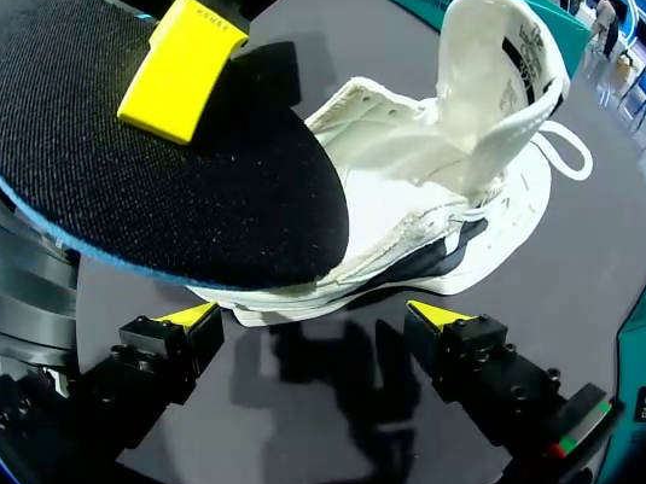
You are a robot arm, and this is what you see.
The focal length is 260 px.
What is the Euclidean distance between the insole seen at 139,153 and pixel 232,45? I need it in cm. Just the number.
4.2
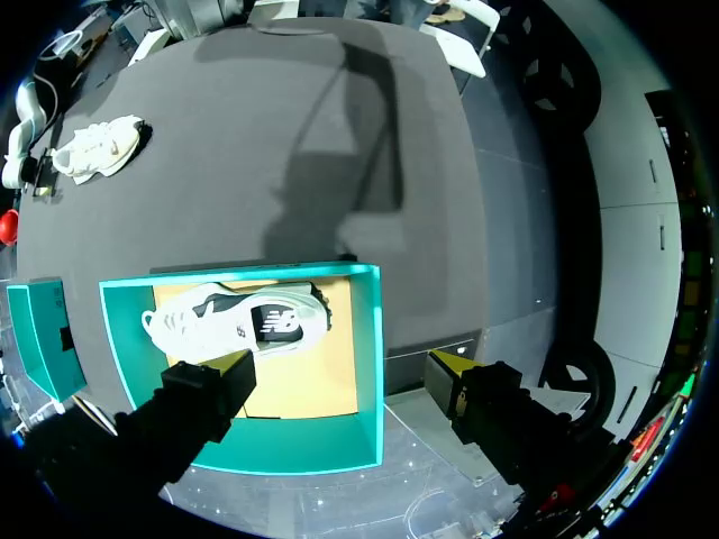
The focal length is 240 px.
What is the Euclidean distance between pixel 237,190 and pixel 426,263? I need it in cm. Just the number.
34.4
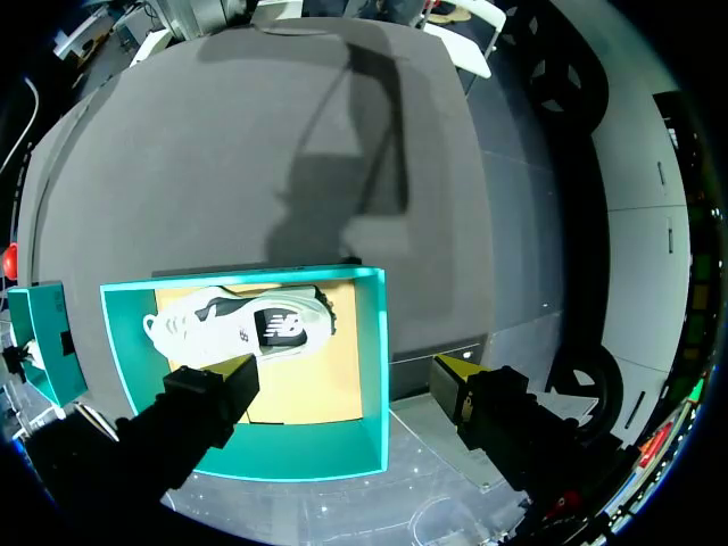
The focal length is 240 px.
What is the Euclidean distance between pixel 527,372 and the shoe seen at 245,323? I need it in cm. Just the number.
205.8
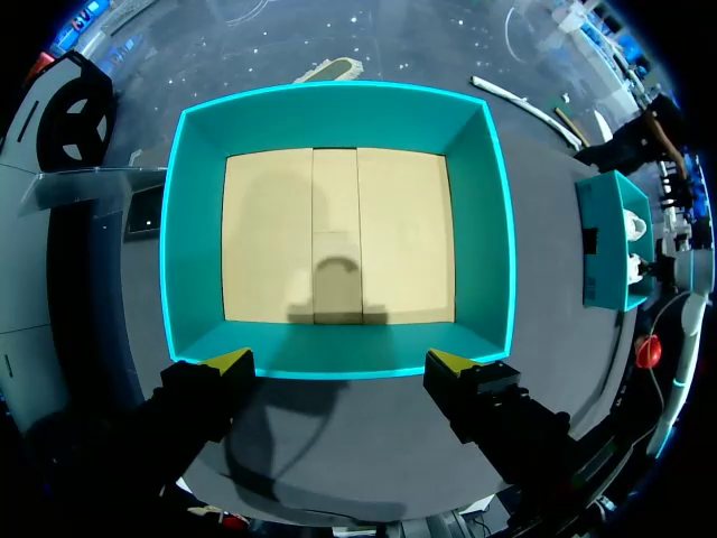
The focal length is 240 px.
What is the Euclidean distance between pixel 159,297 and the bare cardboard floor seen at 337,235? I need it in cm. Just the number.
34.6
